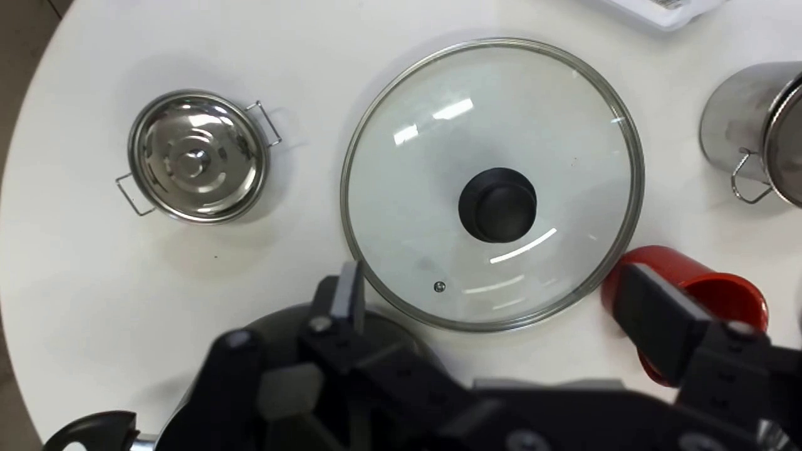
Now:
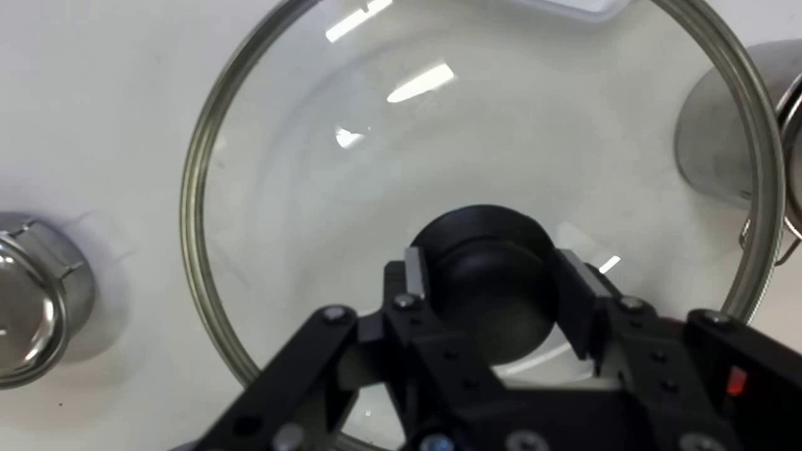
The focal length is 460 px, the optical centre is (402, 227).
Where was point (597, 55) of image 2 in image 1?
[658, 51]
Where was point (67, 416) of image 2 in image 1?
[220, 267]
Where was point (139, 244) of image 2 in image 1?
[309, 139]
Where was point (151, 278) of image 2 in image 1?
[311, 166]
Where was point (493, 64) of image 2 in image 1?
[586, 46]
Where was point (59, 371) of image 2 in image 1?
[224, 229]
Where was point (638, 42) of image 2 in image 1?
[688, 46]
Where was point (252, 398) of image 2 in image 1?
on the gripper
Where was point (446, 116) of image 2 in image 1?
[547, 78]
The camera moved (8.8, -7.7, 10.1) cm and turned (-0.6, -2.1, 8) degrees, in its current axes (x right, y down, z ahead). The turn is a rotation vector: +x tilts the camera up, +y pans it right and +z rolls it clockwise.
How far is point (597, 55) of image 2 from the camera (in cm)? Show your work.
Same point in image 1: (658, 51)
Lens distortion: small
Without the rotation = (658, 51) rotated by (0.6, 2.1, -8) degrees = (653, 6)
Parallax in x = 653 − 597 = 56 px
Pixels from centre = 653 − 402 = 251 px
Depth = (focal length × move right − pixels from centre × move ahead) / parallax = (460 × 8.8 − 251 × 10.1) / 56 = (4048 − 2535.1) / 56 = 1512.9 / 56 = 27.0 cm
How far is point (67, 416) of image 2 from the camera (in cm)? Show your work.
Same point in image 1: (220, 267)
Lens distortion: small
Without the rotation = (220, 267) rotated by (0.6, 2.1, -8) degrees = (246, 285)
Parallax in x = 246 − 67 = 179 px
Pixels from centre = 246 − 402 = -156 px
Depth = (focal length × move right − pixels from centre × move ahead) / parallax = (460 × 8.8 − (-156) × 10.1) / 179 = (4048 − (-1575.6)) / 179 = 5623.6 / 179 = 31.4 cm
